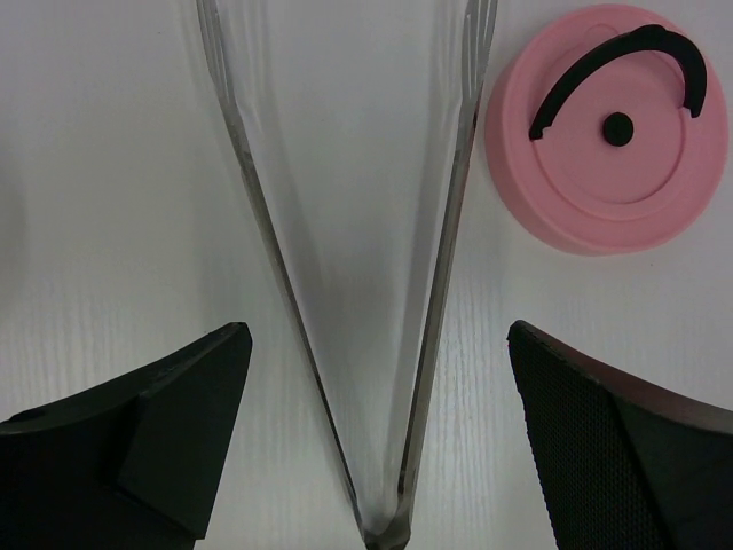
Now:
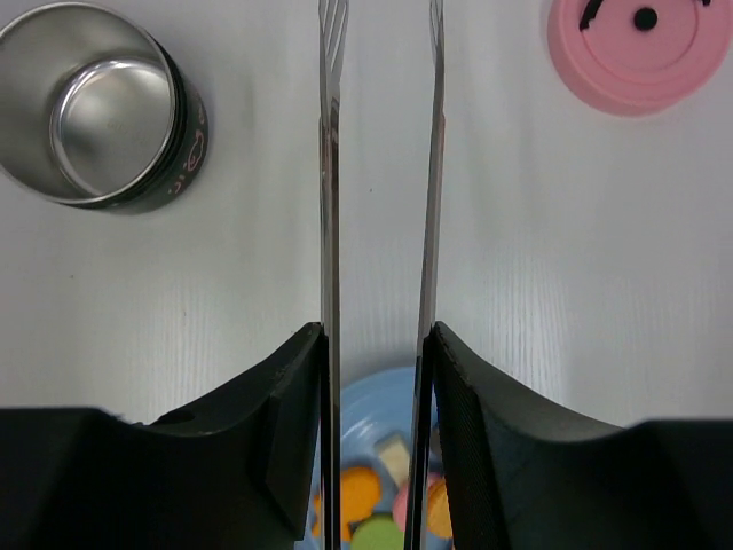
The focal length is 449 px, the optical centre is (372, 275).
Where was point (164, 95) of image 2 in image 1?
out of view
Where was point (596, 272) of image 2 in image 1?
hidden
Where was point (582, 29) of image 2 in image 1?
[533, 138]
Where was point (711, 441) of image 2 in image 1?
on the gripper
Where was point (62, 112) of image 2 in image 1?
out of view
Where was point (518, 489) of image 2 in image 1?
on the gripper
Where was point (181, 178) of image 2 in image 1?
out of view
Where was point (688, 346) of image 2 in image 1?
out of view
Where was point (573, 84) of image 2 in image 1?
[517, 209]
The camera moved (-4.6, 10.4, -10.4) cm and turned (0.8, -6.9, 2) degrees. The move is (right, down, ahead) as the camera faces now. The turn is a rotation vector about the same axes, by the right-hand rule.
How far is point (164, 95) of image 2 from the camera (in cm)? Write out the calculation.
Match in image 1: out of view, so can't triangulate
Depth: about 31.4 cm
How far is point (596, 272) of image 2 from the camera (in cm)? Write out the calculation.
Match in image 1: hidden, so can't triangulate
Depth: about 32.6 cm
